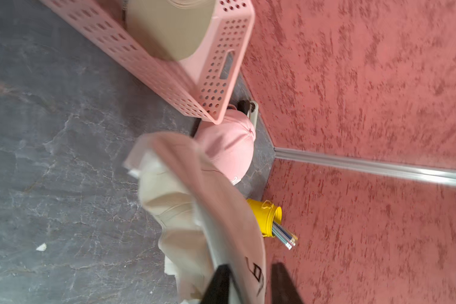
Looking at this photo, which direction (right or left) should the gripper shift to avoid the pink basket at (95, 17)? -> right
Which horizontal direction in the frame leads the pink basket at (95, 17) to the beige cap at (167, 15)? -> right
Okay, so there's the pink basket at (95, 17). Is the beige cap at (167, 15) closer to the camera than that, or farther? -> farther
